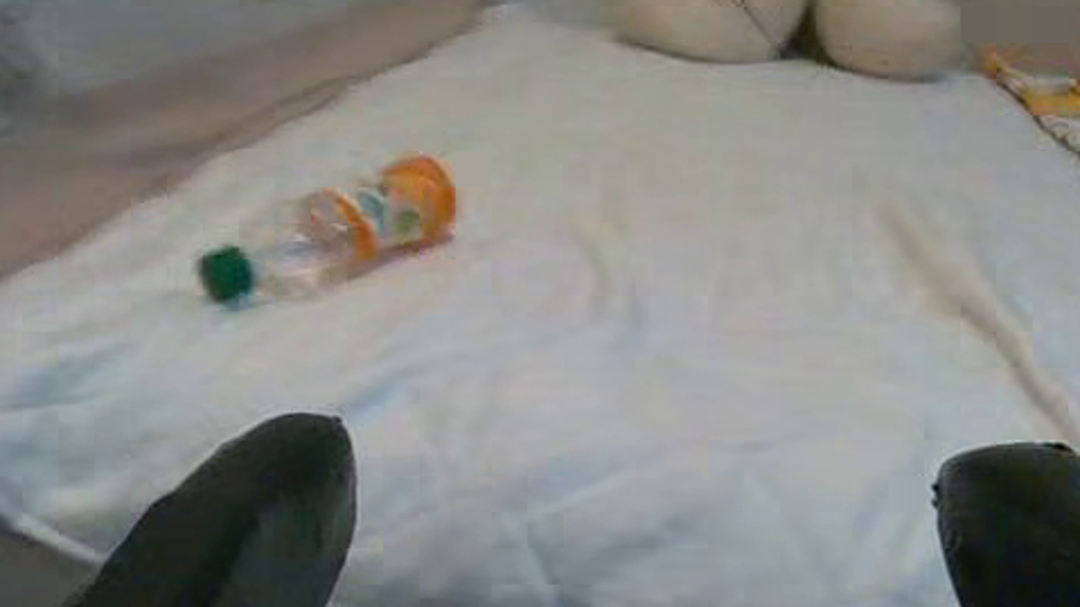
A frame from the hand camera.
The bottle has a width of 5.5 centimetres.
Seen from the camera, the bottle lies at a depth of 56.9 centimetres.
